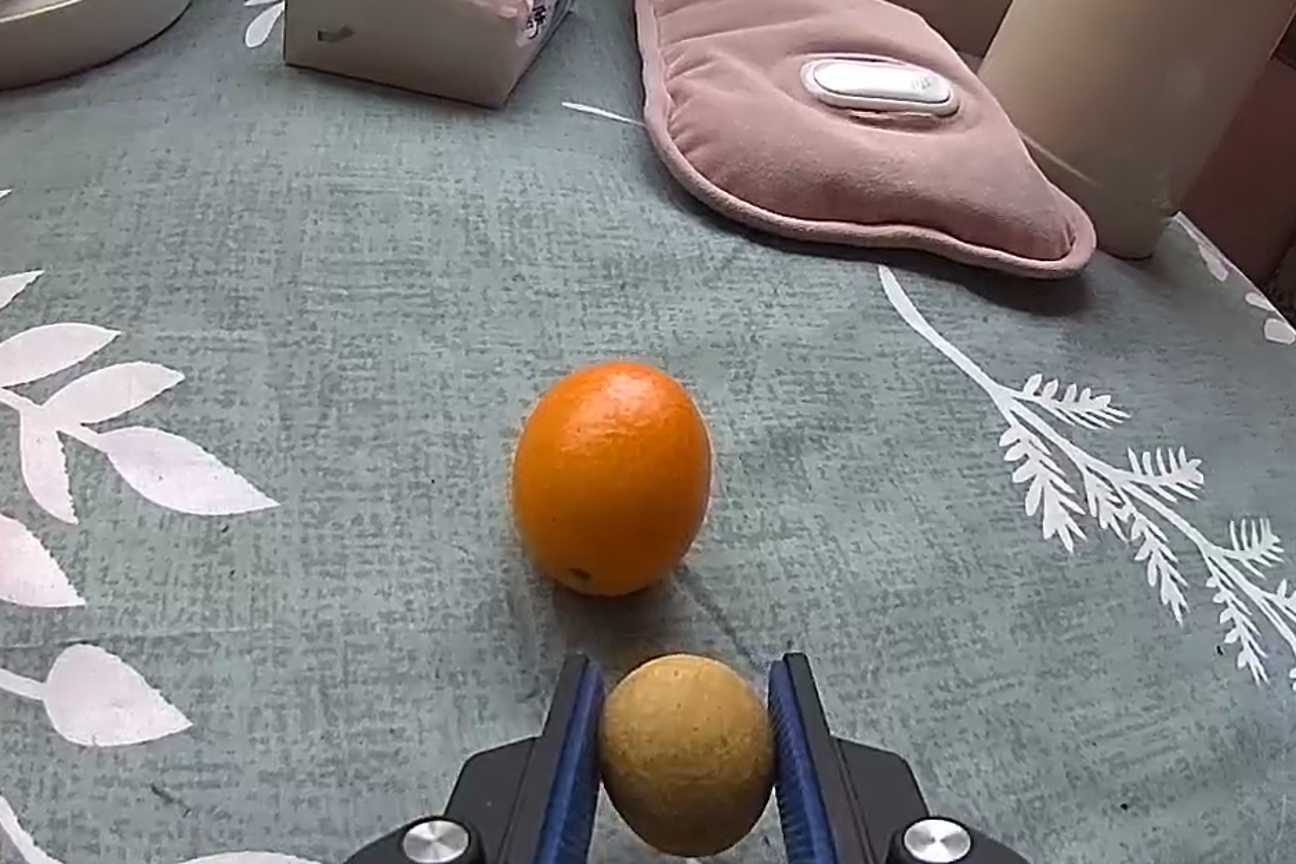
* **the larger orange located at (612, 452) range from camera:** 14 cm
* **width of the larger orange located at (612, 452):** 4 cm
